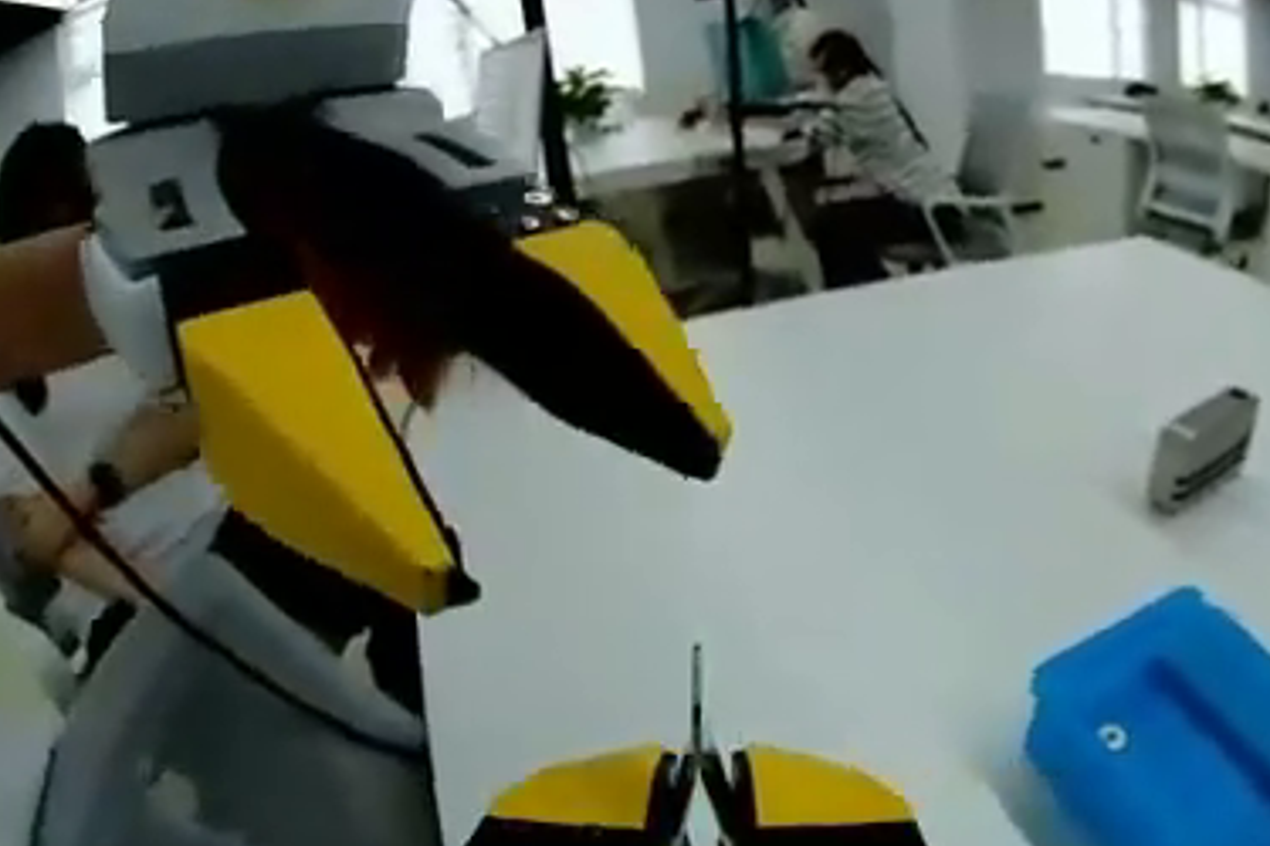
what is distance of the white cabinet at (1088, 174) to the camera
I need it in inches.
roughly 111.4 in

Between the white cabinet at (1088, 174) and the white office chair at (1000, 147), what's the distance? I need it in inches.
roughly 41.9 in

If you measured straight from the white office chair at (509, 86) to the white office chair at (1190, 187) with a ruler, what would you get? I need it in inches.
roughly 106.8 in

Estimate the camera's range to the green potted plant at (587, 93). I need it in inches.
roughly 115.1 in

